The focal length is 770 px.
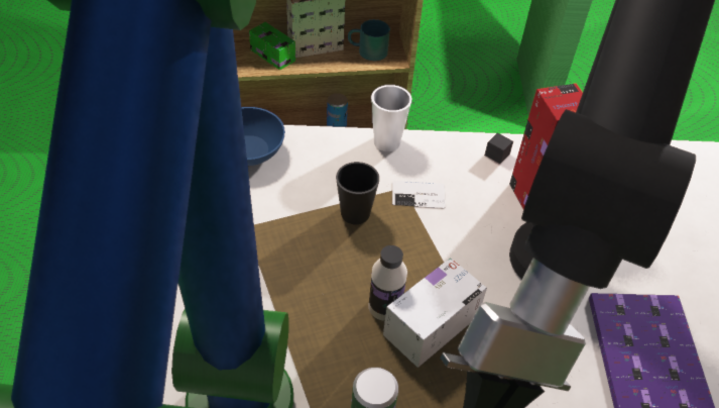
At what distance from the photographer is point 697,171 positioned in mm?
1334

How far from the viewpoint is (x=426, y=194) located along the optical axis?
49.79 inches

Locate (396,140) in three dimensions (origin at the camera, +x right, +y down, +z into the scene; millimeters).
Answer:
(64, -107, 1311)

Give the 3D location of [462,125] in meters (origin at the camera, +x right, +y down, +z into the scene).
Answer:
(0.348, -0.264, 2.598)

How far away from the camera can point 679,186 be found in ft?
1.800

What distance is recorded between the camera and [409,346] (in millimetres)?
1038

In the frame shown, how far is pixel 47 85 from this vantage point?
2.629 m

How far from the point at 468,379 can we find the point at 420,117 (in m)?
2.019

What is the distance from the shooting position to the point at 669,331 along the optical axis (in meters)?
1.097

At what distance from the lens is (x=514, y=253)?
1.155 metres

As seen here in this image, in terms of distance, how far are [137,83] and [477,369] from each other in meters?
0.350

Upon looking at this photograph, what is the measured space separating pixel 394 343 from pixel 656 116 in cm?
58.1

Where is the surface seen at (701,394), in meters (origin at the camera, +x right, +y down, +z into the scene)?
(0.463, 0.258, 1.032)

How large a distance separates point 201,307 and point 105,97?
1.199 feet

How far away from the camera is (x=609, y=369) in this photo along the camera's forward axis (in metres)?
1.052

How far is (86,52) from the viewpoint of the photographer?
42.2 centimetres
